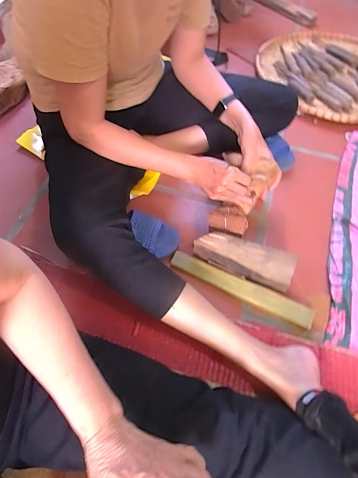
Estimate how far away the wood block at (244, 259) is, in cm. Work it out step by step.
Edge pixels: (193, 242), (293, 275)
True size ≈ 20.9 cm
Size in pixels = √((293 − 193)² + (275 − 242)²) = 105 px
Focal length ≈ 310 px
Depth = focal length × true size ÷ size in pixels = 310 × 20.9 ÷ 105 = 61.7 cm
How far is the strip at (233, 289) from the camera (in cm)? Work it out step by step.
Edge pixels: (171, 258), (313, 321)
True size ≈ 30.5 cm
Size in pixels = √((313 − 171)² + (321 − 258)²) = 155 px
Depth = focal length × true size ÷ size in pixels = 310 × 30.5 ÷ 155 = 61.0 cm
